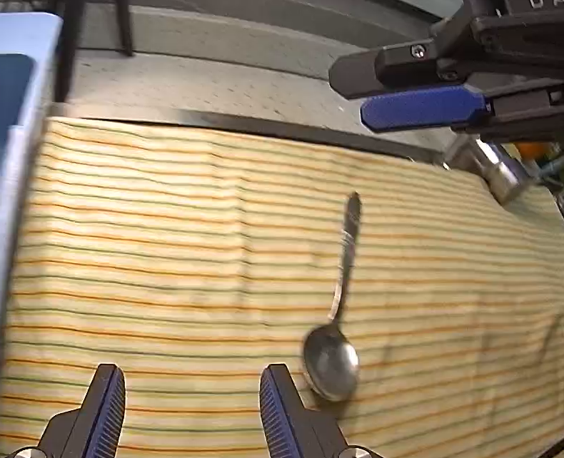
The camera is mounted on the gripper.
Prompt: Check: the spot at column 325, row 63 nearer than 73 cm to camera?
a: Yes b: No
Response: a

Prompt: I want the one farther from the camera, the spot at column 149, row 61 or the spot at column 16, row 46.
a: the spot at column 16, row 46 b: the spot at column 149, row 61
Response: b

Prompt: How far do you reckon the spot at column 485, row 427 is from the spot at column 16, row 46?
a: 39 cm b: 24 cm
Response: a

